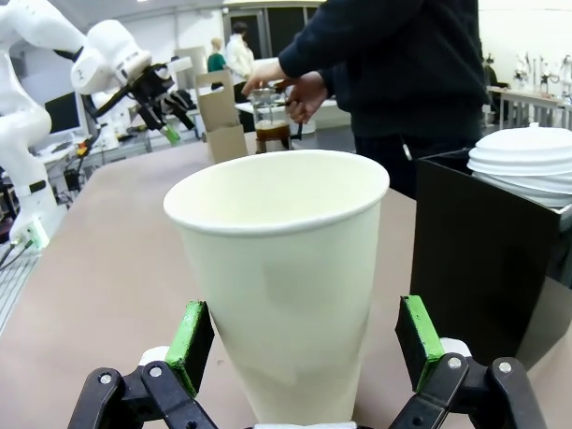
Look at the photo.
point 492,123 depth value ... 548.3 cm.
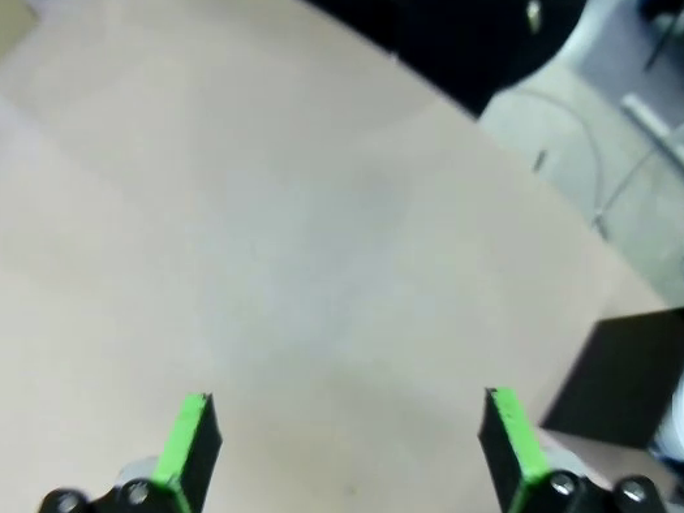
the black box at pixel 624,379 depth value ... 29.4 cm.
